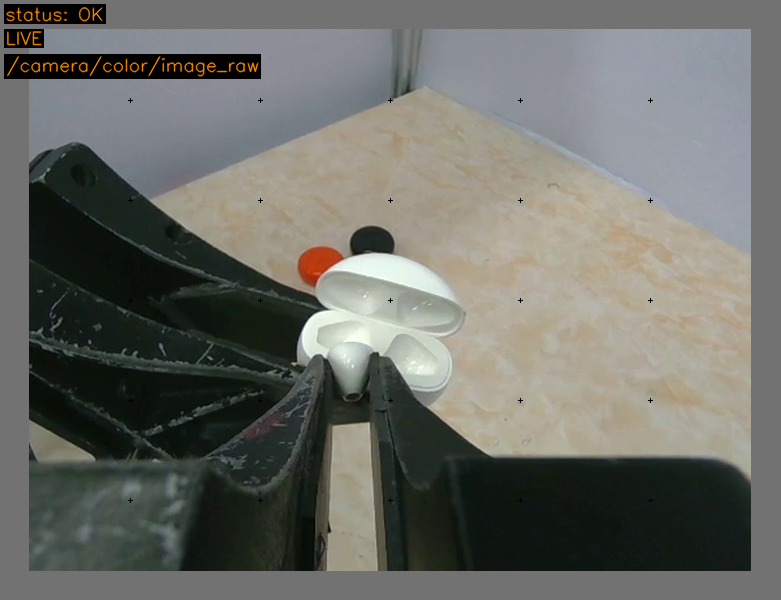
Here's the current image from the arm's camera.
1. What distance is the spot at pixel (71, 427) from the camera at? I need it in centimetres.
16.2 centimetres
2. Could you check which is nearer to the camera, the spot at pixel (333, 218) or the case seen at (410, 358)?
the case seen at (410, 358)
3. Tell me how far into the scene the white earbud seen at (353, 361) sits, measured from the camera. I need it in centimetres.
14.2 centimetres
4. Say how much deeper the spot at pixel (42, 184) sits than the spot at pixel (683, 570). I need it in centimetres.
10.9 centimetres
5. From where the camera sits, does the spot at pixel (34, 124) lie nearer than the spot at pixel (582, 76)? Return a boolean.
true
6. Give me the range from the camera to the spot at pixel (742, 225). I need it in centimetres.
59.9 centimetres
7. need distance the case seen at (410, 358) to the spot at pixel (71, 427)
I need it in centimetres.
11.4 centimetres
